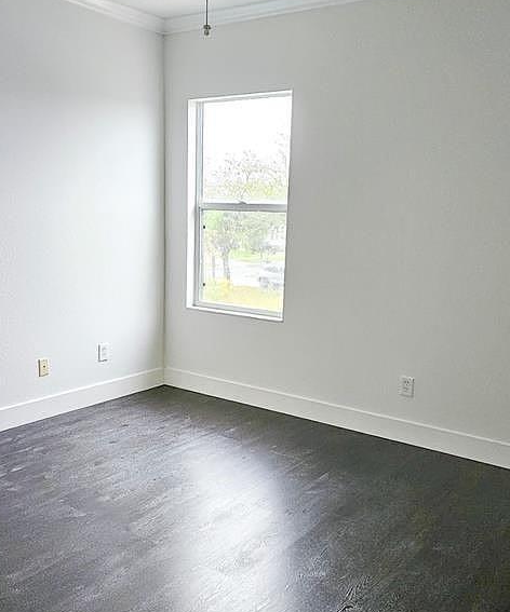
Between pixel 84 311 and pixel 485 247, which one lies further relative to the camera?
pixel 84 311

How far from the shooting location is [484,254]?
337 cm

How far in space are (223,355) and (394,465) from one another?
1565 mm

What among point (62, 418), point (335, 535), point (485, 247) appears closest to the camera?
point (335, 535)

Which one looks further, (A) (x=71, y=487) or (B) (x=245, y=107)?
(B) (x=245, y=107)

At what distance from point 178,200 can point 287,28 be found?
1.36m

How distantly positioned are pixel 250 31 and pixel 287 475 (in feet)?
8.90

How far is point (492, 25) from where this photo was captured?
325cm

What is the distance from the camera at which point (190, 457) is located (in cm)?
346

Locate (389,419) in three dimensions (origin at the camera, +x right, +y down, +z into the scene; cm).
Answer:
(80, 67, 380)

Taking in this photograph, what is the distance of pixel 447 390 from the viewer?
3.56m

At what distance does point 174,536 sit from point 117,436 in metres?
1.24

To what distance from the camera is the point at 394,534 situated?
268 centimetres

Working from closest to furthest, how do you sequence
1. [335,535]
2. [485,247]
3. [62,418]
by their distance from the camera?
1. [335,535]
2. [485,247]
3. [62,418]

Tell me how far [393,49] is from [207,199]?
1630mm

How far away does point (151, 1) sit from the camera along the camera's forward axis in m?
4.04

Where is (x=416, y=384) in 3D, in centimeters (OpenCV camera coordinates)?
(92, 45, 367)

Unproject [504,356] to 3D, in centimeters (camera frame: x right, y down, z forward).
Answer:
(130, 27, 336)

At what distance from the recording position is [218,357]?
4.56 metres

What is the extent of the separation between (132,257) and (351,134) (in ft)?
5.64

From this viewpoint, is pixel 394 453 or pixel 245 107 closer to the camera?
pixel 394 453

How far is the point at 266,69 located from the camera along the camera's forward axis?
4066 millimetres

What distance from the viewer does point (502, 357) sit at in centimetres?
337
